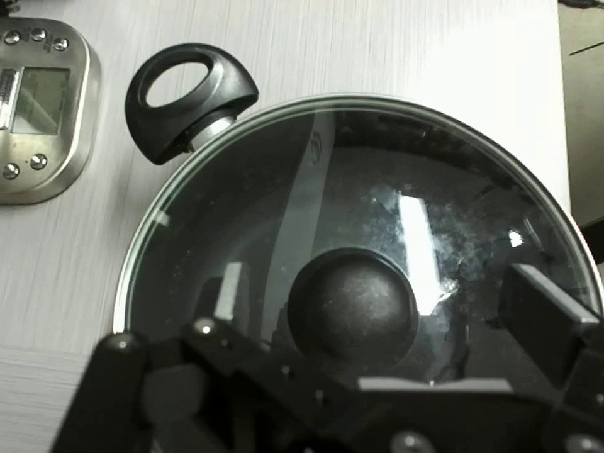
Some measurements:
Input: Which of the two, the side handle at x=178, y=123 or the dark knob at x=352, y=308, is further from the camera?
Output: the side handle
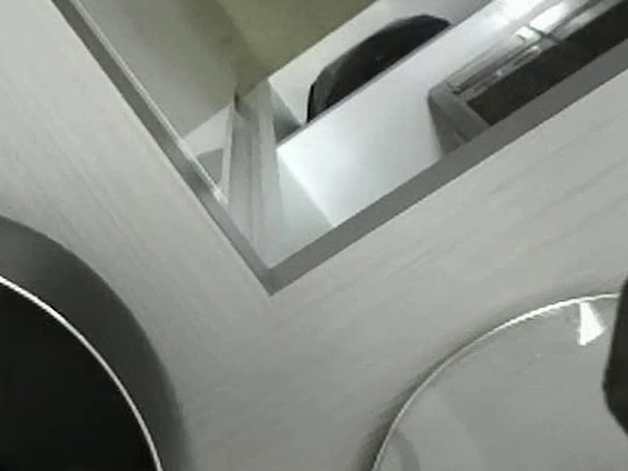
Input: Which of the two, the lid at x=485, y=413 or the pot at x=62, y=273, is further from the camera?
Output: the lid
